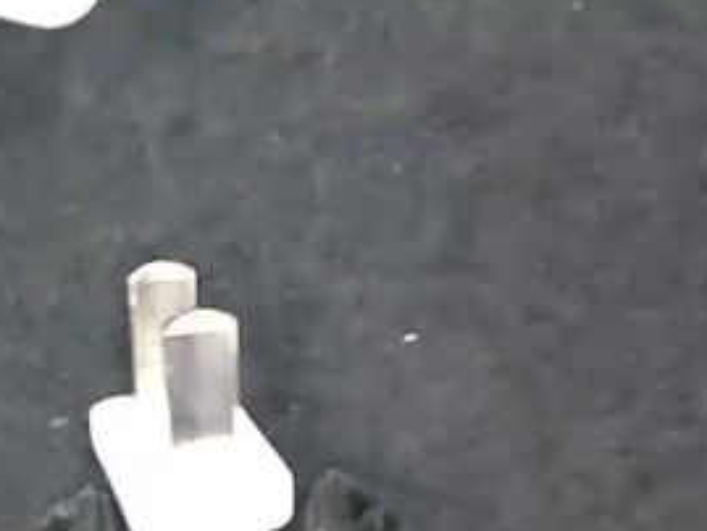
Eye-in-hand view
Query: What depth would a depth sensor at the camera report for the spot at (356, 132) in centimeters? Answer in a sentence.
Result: The depth is 11.6 centimetres.
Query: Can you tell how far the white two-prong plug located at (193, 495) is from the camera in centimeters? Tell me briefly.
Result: 10.7 centimetres, roughly.
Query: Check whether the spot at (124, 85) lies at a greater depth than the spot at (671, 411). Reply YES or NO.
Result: NO.
